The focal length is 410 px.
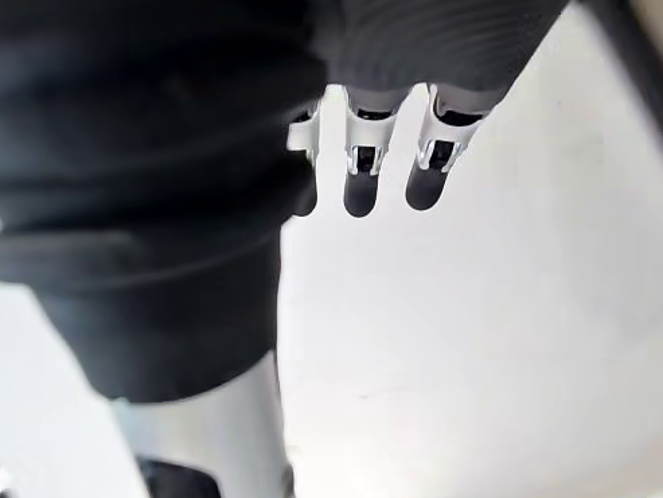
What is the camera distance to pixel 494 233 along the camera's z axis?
0.528 m

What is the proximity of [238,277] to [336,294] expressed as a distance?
0.488 m

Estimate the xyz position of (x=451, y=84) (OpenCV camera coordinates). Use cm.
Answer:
(2.2, -3.1, 8.1)

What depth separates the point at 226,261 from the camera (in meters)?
0.060

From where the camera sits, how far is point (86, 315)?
0.190ft

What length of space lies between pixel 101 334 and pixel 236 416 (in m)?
0.026

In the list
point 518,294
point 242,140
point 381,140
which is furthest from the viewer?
point 518,294

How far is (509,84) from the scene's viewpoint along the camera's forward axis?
0.286ft

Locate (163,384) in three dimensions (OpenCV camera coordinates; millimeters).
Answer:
(-28, 22, 64)

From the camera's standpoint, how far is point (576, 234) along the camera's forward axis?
51.6cm

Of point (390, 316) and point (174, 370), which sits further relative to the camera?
point (390, 316)

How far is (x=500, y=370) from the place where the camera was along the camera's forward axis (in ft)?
1.700

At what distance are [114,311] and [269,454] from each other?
3.9cm

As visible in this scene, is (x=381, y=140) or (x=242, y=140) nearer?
(x=242, y=140)

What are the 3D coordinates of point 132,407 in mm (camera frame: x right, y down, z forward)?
(-33, 27, 64)

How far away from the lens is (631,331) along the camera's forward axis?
500 millimetres

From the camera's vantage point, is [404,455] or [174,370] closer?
[174,370]

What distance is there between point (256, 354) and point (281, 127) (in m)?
0.038

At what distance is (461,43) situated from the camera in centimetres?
7.1

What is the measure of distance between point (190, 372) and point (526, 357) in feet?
1.748

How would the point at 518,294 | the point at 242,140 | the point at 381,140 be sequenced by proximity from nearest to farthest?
the point at 242,140
the point at 381,140
the point at 518,294

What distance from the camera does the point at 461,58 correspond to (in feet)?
0.246

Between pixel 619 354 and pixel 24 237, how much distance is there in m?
0.597
